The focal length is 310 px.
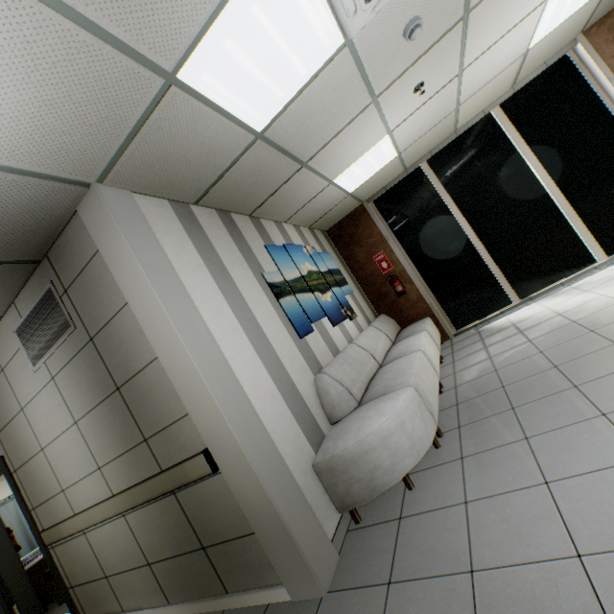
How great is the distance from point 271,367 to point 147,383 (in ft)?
3.33

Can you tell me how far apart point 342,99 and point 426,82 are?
1.31 m

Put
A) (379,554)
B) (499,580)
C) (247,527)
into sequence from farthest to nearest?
1. (247,527)
2. (379,554)
3. (499,580)

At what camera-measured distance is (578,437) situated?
80.1 inches

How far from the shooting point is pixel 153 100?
1.97 m

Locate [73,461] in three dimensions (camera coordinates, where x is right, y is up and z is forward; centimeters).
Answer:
(-233, -154, 306)

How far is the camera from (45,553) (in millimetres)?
3574

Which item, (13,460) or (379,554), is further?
(13,460)

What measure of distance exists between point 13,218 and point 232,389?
1970mm

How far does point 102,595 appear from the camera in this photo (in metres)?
3.24

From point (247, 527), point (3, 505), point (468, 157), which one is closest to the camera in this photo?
point (247, 527)

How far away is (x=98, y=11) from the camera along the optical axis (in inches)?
56.3

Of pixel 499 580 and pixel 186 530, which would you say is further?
pixel 186 530

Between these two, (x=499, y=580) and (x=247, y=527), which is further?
(x=247, y=527)

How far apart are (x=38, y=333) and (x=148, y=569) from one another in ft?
7.97

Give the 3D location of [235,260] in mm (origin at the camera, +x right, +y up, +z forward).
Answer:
(-771, 502, 3311)

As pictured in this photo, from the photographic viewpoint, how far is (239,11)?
5.79 feet

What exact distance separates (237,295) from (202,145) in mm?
1325

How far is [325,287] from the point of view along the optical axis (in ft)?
16.3

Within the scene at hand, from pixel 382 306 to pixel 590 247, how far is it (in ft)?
11.8

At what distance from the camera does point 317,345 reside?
12.3ft

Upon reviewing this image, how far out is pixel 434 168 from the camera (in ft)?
19.5

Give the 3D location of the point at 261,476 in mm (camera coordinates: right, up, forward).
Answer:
(-311, -1154, 2092)
